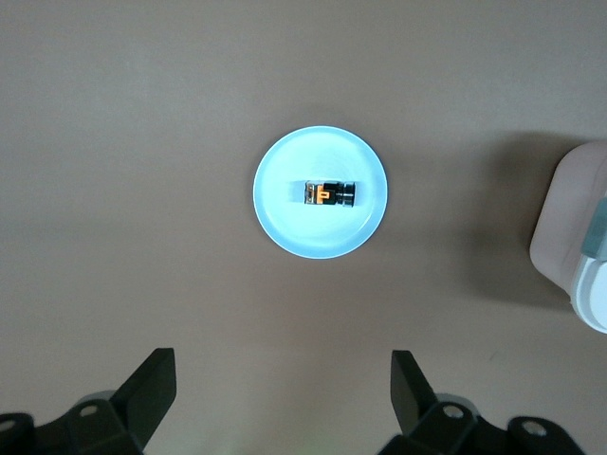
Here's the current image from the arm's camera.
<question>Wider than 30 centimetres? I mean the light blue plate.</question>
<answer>No.</answer>
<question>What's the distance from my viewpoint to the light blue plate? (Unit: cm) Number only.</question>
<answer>50.8</answer>
